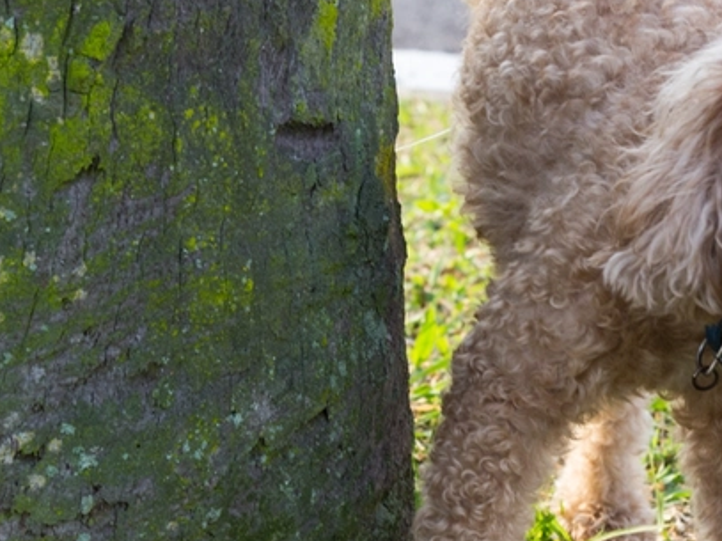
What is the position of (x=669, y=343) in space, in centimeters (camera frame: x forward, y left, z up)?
(291, -50, -12)

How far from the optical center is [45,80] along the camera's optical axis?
2418 mm

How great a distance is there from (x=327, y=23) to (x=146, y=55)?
0.30m

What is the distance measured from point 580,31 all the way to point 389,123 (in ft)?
1.51

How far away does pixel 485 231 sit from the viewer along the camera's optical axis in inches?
131

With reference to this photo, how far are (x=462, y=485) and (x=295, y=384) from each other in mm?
354

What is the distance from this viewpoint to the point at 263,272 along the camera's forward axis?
8.59 feet

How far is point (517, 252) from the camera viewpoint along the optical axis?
118 inches

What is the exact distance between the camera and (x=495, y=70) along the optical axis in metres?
3.27

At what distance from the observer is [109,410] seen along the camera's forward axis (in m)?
2.52

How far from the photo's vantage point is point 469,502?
2.86m

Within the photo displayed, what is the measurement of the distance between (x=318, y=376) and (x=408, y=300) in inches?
73.1

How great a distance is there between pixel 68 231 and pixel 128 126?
0.16m

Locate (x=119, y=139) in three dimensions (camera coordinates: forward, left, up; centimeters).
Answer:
(247, 32, 17)

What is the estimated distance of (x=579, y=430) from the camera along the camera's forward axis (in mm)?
3678

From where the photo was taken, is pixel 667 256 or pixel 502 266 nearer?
pixel 667 256

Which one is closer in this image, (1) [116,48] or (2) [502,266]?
(1) [116,48]

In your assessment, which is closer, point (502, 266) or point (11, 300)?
point (11, 300)

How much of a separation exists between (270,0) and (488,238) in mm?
893

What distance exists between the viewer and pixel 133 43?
8.06 feet

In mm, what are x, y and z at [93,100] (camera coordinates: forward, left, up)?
(2448, 349, 223)
